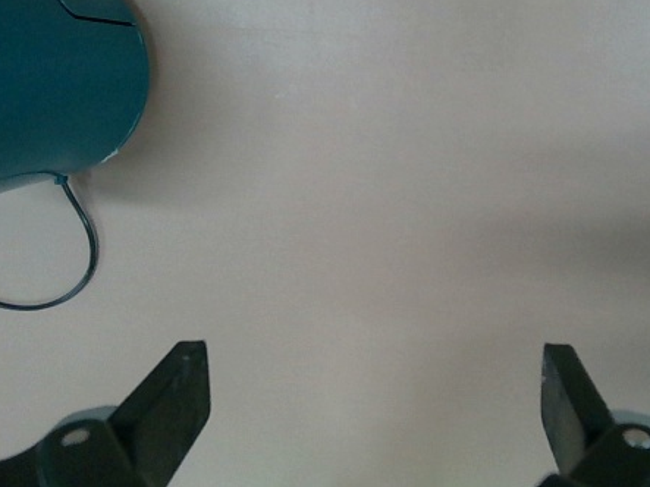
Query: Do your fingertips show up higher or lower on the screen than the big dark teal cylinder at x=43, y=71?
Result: Lower.
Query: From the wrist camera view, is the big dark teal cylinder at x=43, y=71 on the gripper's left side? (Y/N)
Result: Y.
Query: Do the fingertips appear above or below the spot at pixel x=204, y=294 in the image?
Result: Below.
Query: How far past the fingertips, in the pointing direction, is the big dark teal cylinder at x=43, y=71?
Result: 292 mm.
